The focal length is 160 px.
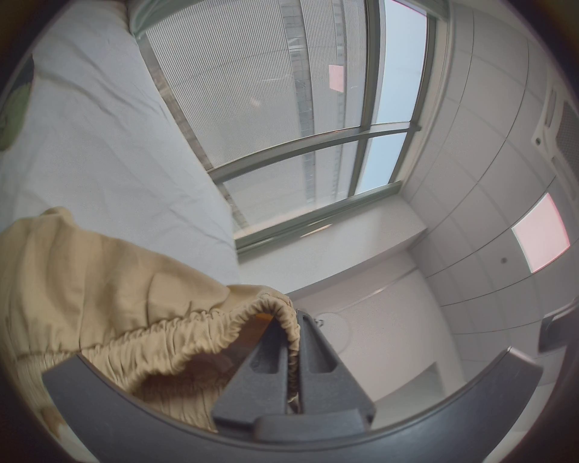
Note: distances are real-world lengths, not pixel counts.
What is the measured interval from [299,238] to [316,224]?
12.22 inches

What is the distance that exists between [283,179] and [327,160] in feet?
1.739

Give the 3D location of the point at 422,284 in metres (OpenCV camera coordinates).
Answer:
(2.455, 0.978, 2.241)

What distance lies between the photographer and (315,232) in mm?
2200

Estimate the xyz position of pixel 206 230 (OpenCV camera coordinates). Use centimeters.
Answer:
(-48.9, -0.6, 85.9)

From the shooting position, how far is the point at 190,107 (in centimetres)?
81.7

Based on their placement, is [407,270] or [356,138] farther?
[407,270]

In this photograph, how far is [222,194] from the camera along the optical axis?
4.812 feet

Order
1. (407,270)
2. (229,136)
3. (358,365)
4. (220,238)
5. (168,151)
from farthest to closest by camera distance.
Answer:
(407,270) > (358,365) > (229,136) > (220,238) > (168,151)

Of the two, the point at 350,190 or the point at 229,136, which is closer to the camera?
the point at 229,136

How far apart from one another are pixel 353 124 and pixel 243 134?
114.1 centimetres

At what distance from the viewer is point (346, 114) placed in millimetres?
1280

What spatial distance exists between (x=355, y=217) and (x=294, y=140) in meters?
1.456

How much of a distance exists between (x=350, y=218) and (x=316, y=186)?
78.6cm

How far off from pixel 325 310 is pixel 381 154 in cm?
243.7

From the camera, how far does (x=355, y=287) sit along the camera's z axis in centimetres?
239.0

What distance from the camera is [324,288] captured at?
238.1 cm

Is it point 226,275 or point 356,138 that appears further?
point 356,138

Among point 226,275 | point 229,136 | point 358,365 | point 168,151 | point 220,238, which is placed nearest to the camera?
point 168,151

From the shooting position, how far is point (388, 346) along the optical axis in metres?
1.842

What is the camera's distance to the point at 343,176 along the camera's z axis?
1.904 meters

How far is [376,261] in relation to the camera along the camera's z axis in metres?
2.258

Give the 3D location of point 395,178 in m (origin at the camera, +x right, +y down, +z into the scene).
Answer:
(1.826, -0.917, 2.282)
